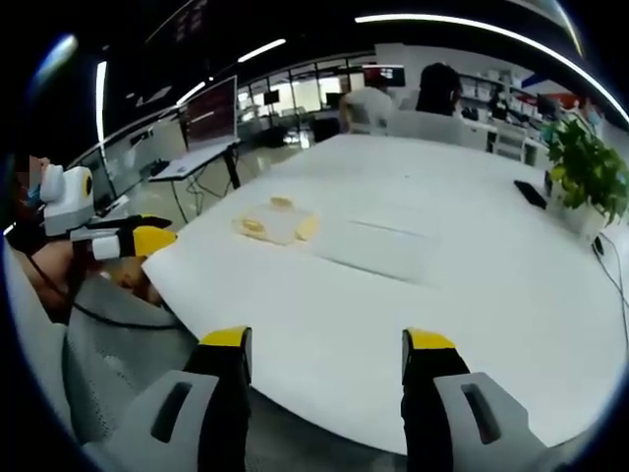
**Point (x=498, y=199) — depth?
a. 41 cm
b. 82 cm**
a

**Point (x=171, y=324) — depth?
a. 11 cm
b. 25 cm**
b

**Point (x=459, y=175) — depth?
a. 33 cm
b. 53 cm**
b

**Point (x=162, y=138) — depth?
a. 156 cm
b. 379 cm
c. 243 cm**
b

